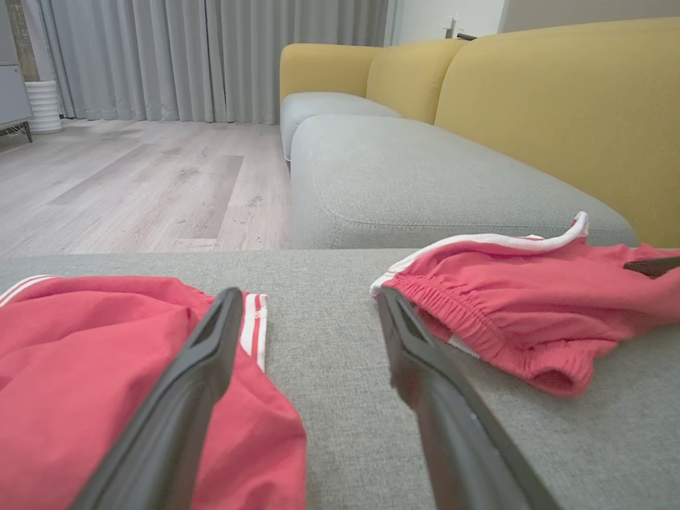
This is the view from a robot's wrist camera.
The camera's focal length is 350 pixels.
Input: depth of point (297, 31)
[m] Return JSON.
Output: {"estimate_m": 3.04}
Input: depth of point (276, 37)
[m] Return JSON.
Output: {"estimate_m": 3.03}
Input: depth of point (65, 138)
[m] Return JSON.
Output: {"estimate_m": 2.26}
